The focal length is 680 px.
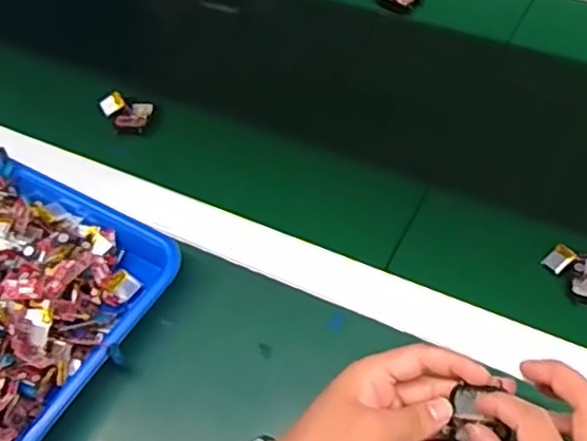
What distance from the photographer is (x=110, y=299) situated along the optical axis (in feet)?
1.752

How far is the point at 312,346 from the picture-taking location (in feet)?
1.684

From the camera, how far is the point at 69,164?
0.643m

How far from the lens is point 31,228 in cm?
56.8

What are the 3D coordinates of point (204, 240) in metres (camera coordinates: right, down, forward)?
(-0.072, 0.017, 0.578)

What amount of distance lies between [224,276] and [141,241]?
0.074 meters

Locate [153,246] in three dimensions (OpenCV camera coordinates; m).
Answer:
(-0.107, 0.020, 0.539)

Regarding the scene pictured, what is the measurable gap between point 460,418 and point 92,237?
0.326 m

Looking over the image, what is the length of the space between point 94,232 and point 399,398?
0.963 ft

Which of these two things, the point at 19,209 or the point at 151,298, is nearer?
the point at 151,298

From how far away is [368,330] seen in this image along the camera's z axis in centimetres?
50.7

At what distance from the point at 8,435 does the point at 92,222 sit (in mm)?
180

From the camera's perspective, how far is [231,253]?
0.560 m

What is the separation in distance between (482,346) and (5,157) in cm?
43.4

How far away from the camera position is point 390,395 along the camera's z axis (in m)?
0.417

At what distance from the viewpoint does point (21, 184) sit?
1.983 ft

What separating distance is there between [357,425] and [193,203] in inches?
12.46

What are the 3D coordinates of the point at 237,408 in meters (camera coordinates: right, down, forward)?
(-0.040, 0.140, 0.508)

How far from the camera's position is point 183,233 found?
23.03 inches
